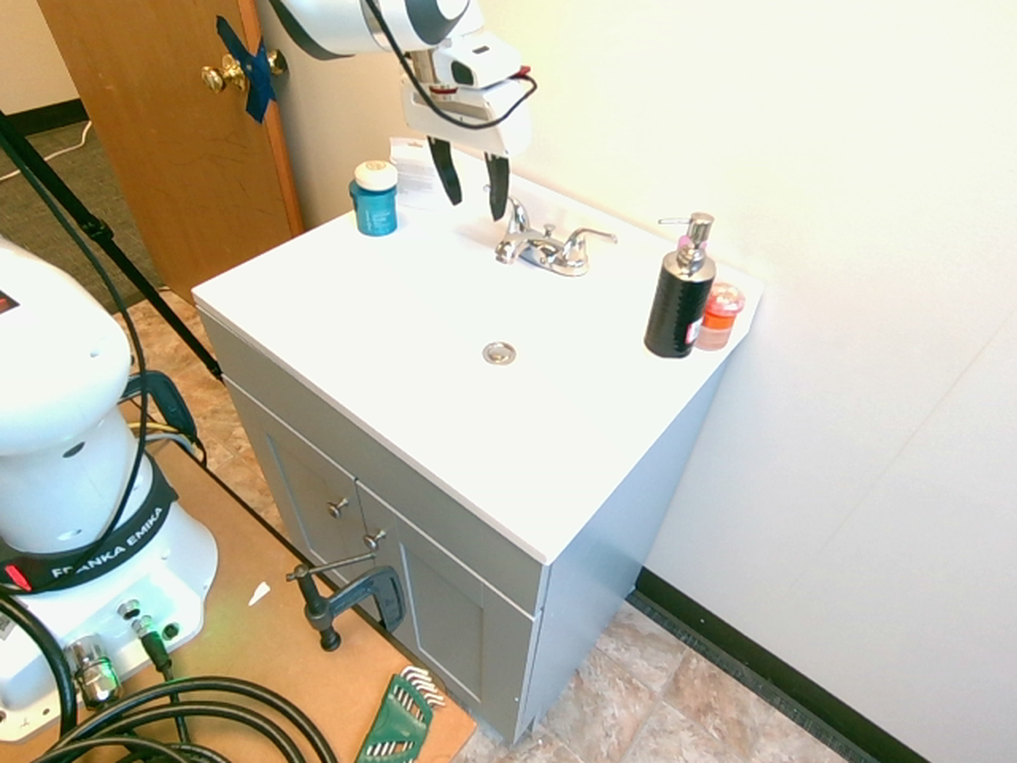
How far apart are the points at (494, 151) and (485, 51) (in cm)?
10.2
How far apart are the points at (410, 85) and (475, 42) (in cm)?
12.4
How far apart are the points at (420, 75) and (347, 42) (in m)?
0.109
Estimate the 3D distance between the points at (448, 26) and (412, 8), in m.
0.045
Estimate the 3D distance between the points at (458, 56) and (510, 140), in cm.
9.9
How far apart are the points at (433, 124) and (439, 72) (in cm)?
9.9
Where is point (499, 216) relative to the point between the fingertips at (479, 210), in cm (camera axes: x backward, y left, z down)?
3.5, -2.8, 1.8
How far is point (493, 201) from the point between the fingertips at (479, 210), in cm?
5.7
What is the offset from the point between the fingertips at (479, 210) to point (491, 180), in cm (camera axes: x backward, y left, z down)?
7.4, -1.9, -1.6
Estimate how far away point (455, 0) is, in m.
0.586
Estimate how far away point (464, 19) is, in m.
0.652
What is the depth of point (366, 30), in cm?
58.5
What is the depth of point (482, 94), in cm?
66.4
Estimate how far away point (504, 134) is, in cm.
68.1
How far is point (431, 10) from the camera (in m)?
0.564
